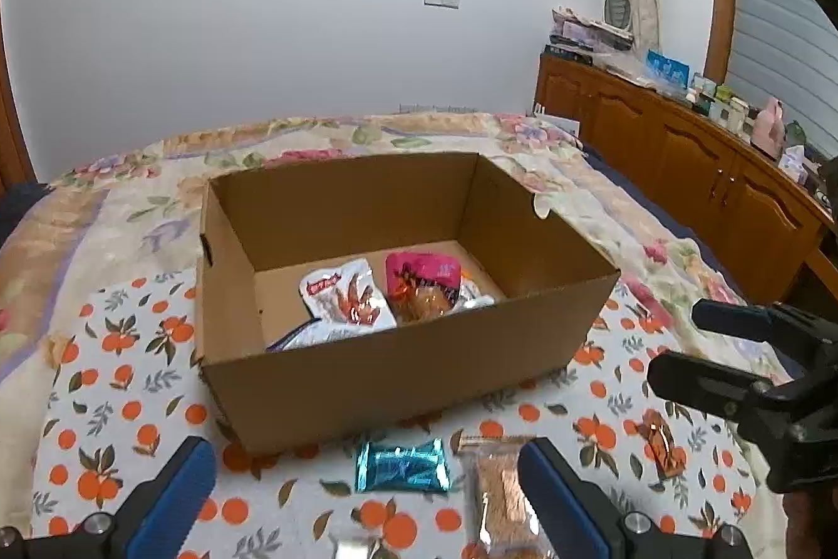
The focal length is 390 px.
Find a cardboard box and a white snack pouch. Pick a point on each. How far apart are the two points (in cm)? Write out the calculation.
Cardboard box: at (276, 224), depth ≈ 39.7 cm
White snack pouch: at (342, 294), depth ≈ 38.1 cm
Offset in the image plane ≈ 10.8 cm
Depth offset = 39.7 - 38.1 = 1.6 cm
Distance = √(offset in the image plane² + depth offset²) = √(10.8² + 1.6²) = 10.9 cm
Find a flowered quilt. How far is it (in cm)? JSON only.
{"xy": [116, 224], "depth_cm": 54.3}
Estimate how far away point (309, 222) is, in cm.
40.8
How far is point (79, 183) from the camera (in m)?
0.643
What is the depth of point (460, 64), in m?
1.495
